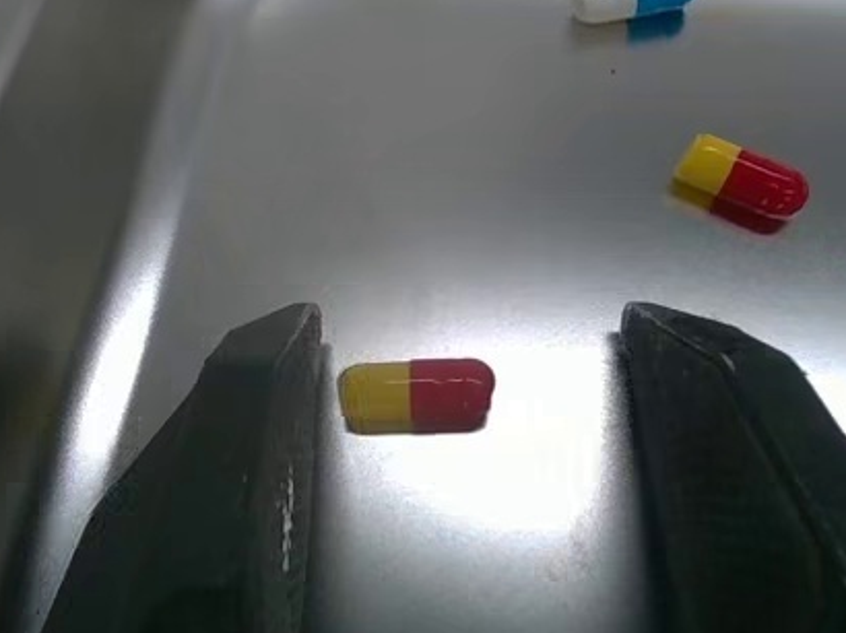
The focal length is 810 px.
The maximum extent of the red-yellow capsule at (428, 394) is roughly 0.018 meters.
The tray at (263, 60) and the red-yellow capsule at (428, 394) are 0.064 meters apart.
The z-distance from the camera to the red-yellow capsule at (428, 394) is 0.097 meters.
